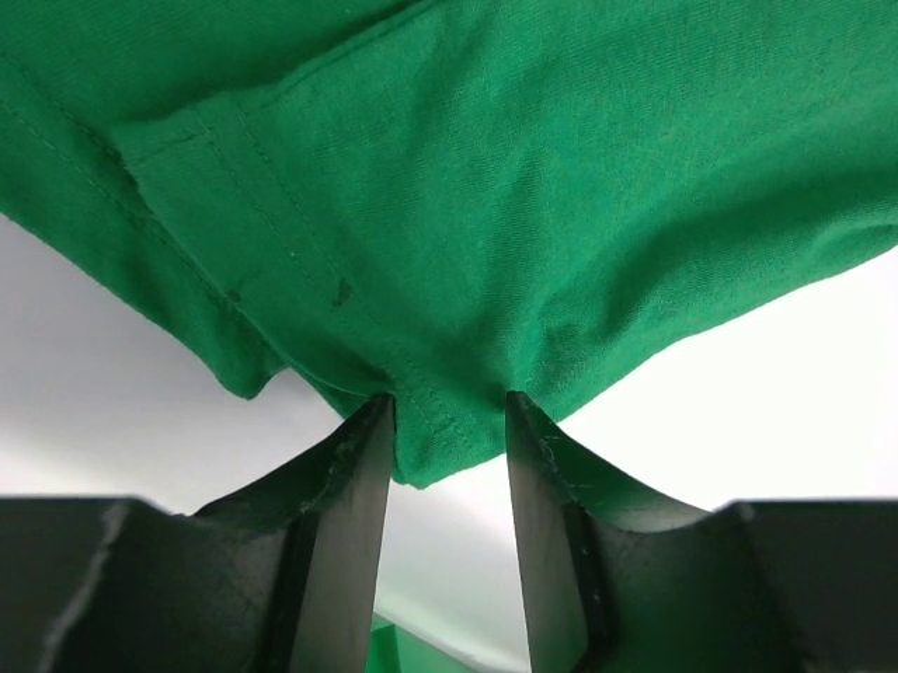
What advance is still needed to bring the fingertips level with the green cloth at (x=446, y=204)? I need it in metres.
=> 0.013 meters
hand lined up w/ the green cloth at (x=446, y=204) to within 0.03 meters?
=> no
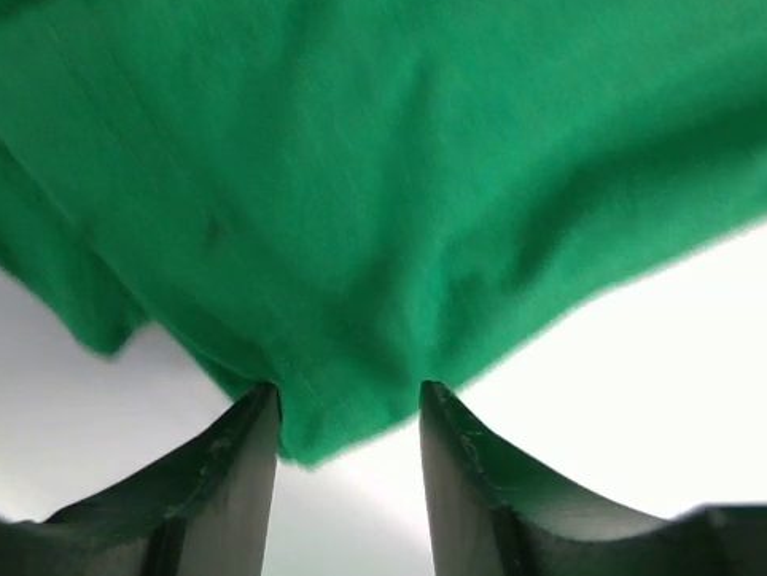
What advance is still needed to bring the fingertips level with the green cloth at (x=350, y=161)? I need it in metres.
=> 0.017 meters
